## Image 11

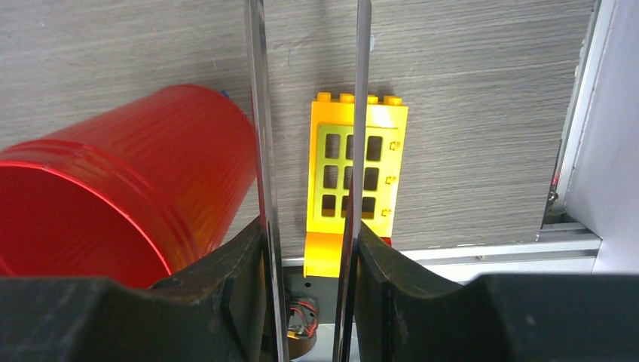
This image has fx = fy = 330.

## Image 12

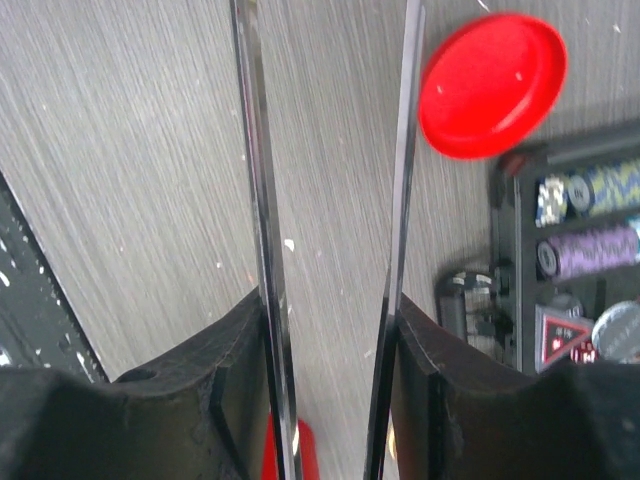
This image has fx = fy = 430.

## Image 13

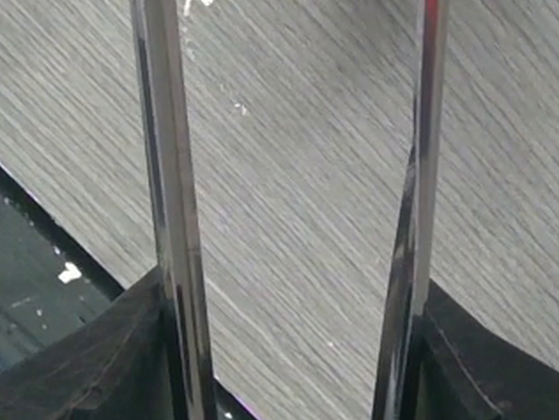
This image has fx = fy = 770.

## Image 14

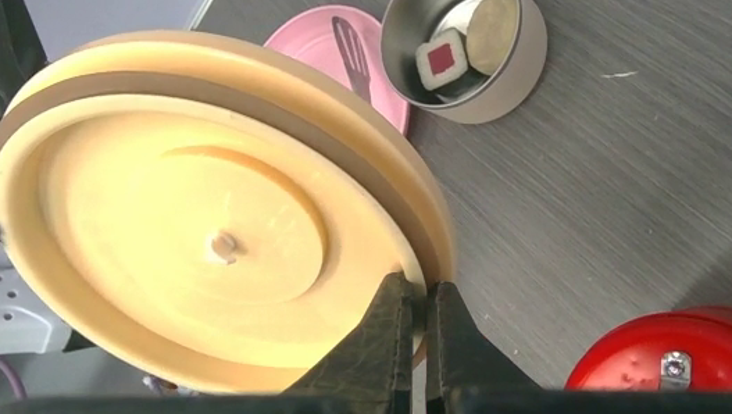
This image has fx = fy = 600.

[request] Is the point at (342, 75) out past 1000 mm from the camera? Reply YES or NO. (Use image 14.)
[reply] NO
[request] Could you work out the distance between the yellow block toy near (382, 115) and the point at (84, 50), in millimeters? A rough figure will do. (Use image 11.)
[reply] I'd say 223 mm.
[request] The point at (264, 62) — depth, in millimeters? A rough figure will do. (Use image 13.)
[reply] I'd say 233 mm.
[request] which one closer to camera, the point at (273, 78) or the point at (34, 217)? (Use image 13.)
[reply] The point at (273, 78), by the look of it.
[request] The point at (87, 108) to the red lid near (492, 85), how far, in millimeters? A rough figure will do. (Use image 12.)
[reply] Straight line: 304 mm.
